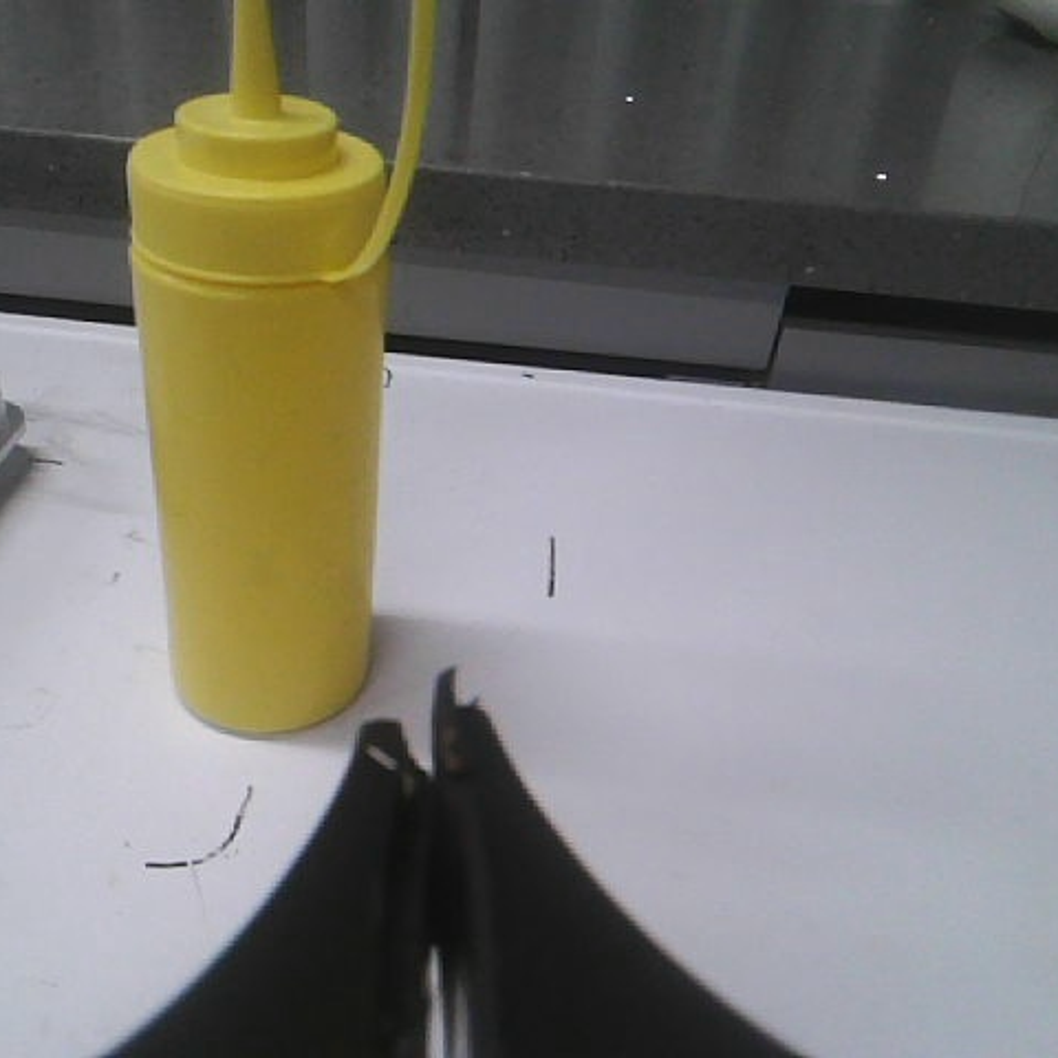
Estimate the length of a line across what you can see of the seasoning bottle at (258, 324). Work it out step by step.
Actual size ≈ 17.5 cm
Opposite edges: (215, 725), (283, 94)
Apparent size = √((283 − 215)² + (725 − 94)²) = 635 px
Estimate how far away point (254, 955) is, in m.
0.072
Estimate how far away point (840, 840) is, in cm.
30.3
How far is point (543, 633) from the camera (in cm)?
37.0
